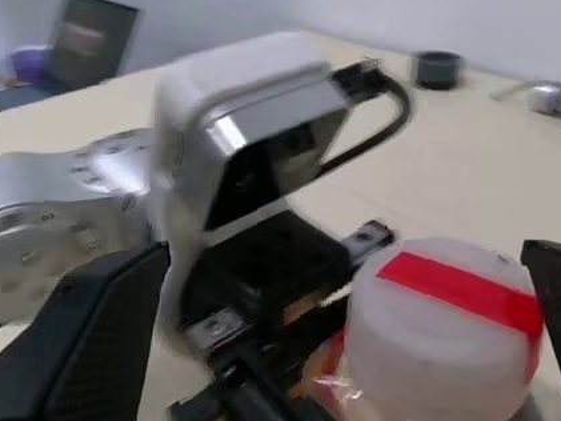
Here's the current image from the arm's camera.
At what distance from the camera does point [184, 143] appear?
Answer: 5.3 in.
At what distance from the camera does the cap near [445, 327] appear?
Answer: 4.3 in.
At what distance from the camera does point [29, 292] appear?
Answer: 7.9 in.
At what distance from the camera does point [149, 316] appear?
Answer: 3.5 in.
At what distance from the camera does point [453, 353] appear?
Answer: 4.1 in.
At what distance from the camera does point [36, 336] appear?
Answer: 2.6 in.
